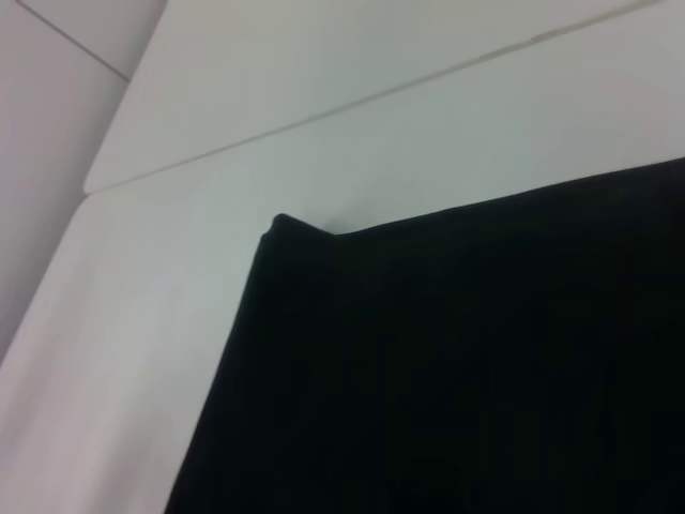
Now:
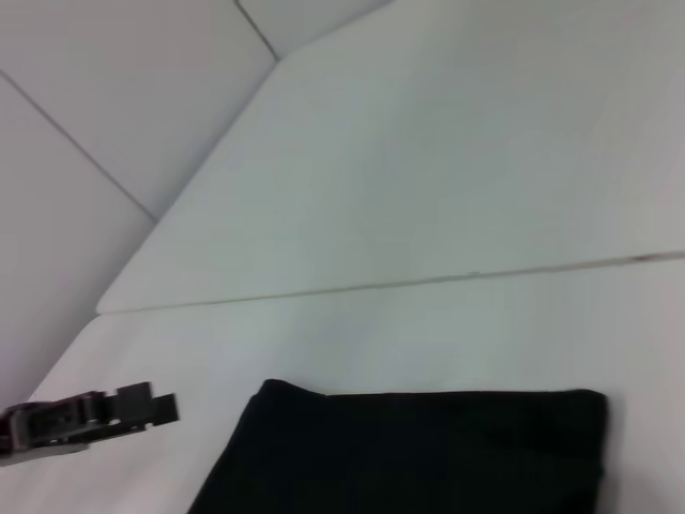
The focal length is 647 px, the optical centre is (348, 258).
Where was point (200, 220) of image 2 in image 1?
[176, 68]
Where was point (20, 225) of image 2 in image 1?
out of view
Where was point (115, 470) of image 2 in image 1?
[134, 356]
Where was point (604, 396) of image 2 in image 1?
out of view
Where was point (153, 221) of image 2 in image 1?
[125, 80]
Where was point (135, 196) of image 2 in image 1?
[97, 56]
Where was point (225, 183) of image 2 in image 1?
[196, 21]
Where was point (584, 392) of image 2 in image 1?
out of view
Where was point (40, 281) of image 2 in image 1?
[12, 168]
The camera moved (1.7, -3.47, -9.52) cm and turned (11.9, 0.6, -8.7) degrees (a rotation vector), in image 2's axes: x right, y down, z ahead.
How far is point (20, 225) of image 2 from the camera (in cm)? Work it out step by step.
Same point in image 1: out of view, so can't triangulate
Depth ≈ 84.2 cm
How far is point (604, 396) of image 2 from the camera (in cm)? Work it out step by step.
Same point in image 1: out of view, so can't triangulate
Depth ≈ 33.1 cm
